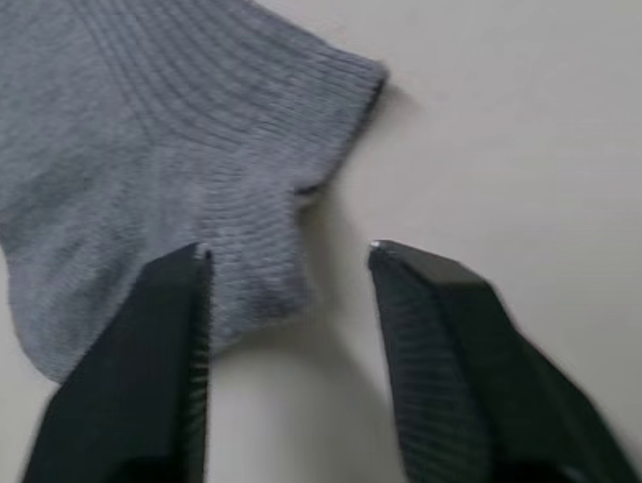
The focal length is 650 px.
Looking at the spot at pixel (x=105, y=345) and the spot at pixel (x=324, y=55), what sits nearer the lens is the spot at pixel (x=105, y=345).
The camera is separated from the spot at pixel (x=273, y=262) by 12.0cm.
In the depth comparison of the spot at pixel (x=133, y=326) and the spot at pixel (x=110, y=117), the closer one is the spot at pixel (x=133, y=326).
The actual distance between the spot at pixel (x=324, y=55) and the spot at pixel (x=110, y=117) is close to 5.2cm.
